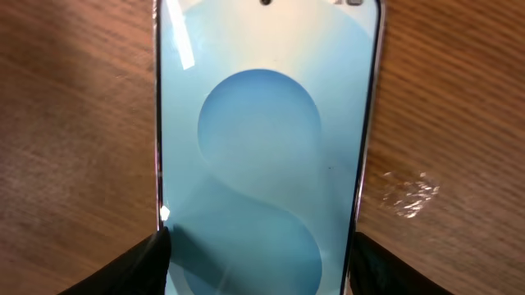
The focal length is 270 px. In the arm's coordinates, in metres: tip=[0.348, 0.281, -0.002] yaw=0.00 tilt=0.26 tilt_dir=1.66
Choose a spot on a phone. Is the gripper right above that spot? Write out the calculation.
Phone: at (267, 61)
Spot straight below the gripper: (259, 239)
Offset right in the picture ≈ 0.002 m
Offset up in the picture ≈ 0.063 m
Picture right, in the arm's axes = (cos(yaw), sin(yaw)) = (cos(0.00), sin(0.00)) = (1.000, 0.000)
Picture up, in the arm's axes = (-sin(yaw), cos(yaw)) = (0.000, 1.000)
Move = offset right · picture right + offset up · picture up = 0.002 · (1.000, 0.000) + 0.063 · (0.000, 1.000) = (0.002, 0.063) m
Goal = tip + move = (0.348, 0.281) + (0.002, 0.063) = (0.350, 0.344) m
Length of the move = √(0.002² + 0.063²) = 0.063 m
Lined up (within 0.02 m)? 0.063 ≥ 0.02, so no
